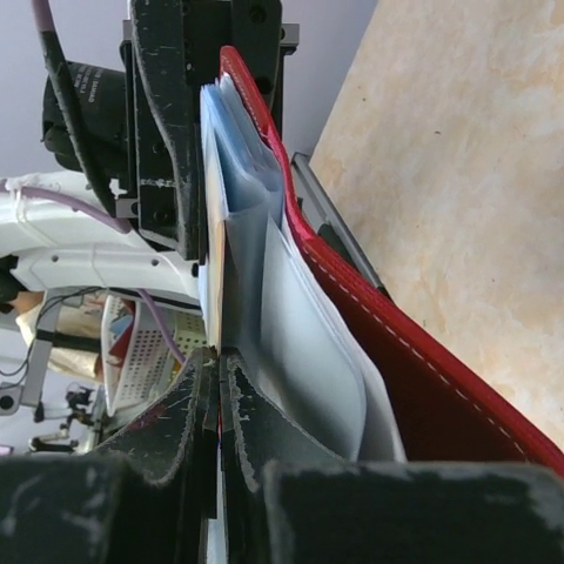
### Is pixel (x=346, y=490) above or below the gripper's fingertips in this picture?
below

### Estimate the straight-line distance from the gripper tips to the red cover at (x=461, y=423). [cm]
~6.6 centimeters

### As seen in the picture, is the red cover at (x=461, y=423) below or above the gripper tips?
below

